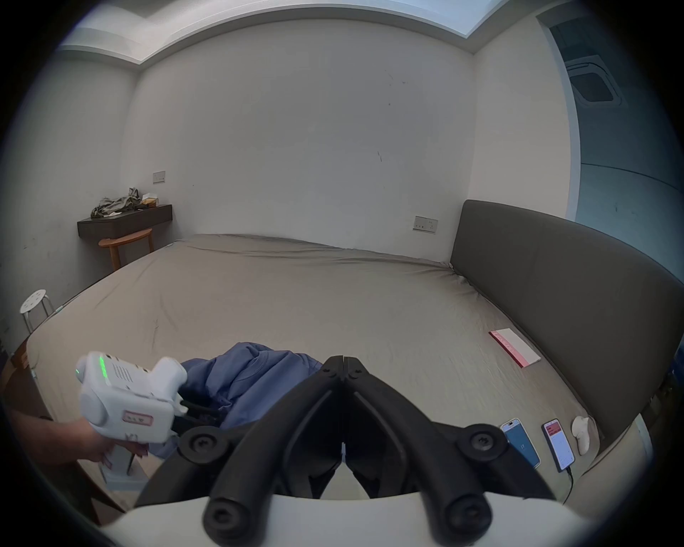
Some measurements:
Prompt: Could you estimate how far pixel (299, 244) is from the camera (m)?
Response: 1.293 meters

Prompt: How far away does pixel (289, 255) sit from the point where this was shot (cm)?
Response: 111.0 centimeters

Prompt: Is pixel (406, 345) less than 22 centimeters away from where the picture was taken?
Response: no

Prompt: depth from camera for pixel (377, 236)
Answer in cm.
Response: 136.4 centimeters

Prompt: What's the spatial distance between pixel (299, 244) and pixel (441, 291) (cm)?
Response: 89.8 centimeters

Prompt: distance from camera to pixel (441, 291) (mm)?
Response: 929 millimeters

